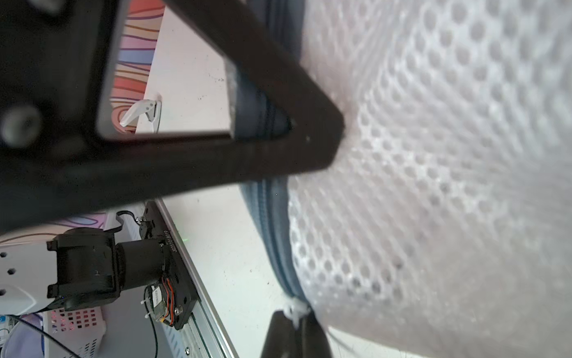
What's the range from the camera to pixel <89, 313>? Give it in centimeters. That's 66.4 cm.
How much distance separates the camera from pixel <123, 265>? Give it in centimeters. The camera is 40.5 cm from pixel <123, 265>.
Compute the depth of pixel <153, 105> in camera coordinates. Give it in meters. 0.489 m.
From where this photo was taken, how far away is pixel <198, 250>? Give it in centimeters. 38.9 cm, roughly.
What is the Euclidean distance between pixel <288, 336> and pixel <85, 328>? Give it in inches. 30.2 in or so.
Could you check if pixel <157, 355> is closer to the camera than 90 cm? Yes.
